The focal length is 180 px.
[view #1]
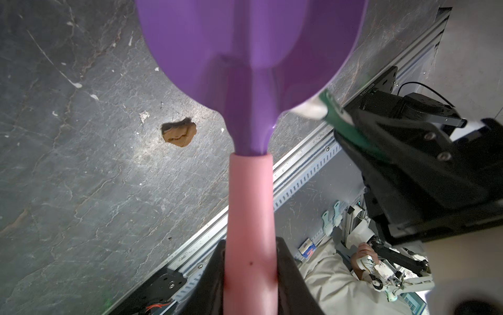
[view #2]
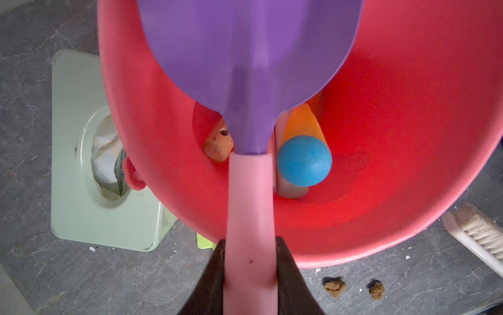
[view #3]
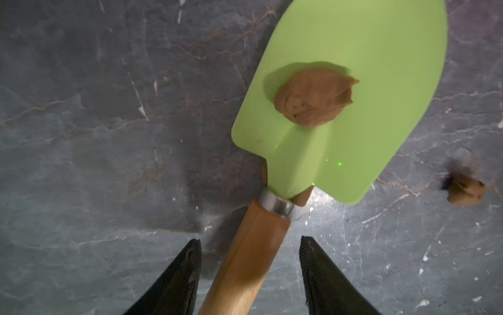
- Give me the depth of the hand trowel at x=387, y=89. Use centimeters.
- 8.2 cm
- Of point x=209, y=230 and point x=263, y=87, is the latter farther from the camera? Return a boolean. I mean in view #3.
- false
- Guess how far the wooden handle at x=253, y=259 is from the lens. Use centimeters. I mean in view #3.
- 8.3 cm
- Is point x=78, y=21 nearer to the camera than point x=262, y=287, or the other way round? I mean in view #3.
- point x=78, y=21
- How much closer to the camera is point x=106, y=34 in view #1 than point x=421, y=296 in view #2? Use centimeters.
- 18.6 cm
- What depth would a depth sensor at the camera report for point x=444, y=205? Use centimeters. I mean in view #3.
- 11.3 cm
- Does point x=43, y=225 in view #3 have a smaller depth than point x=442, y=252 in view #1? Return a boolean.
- true
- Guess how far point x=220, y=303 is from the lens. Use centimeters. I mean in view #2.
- 7.3 cm
